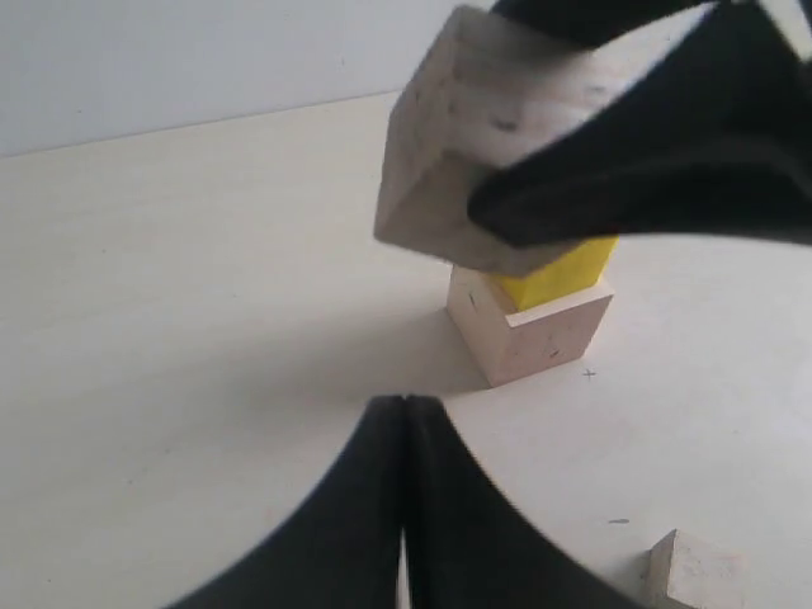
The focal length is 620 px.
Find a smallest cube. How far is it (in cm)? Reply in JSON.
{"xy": [692, 574], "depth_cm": 34.1}
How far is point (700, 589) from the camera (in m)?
0.337
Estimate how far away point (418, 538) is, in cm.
8.8
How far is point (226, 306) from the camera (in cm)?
48.7
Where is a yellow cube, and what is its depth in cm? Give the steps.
Position in the image: (576, 272)
Endpoints: (508, 294), (607, 256)
Size in pixels = √((607 - 508)² + (294 - 256)²) = 106 px
True size ≈ 6.5 cm
Distance from the camera = focal length · true size / size in pixels = 620 · 6.5 / 106 = 38.0 cm
